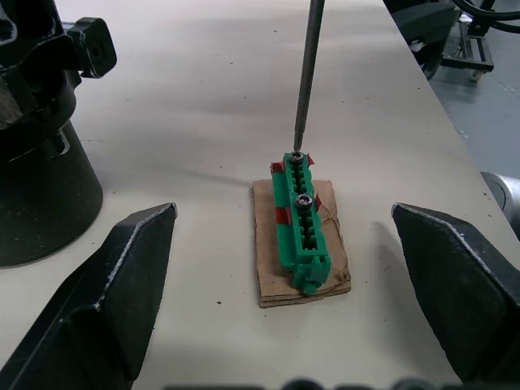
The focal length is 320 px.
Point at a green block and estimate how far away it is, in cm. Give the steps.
Location: (302, 245)
Opposite edges: (276, 229), (319, 219)
Span in pixels = sqrt((319 - 276)^2 + (229 - 219)^2) = 44 px
Real span ≈ 1.3 cm
Depth = focal length * real span / span in pixels = 320 * 1.3 / 44 = 9.5 cm
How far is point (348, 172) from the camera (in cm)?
13.1
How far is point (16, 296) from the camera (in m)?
0.095
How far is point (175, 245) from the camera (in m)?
0.107
